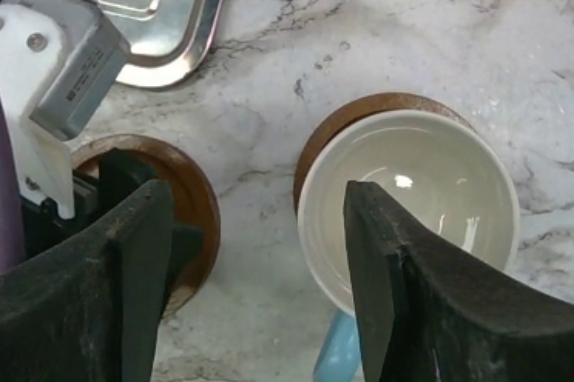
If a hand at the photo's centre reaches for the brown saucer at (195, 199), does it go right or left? Left
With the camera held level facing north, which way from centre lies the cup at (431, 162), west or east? East
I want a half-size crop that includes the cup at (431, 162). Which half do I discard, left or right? Left
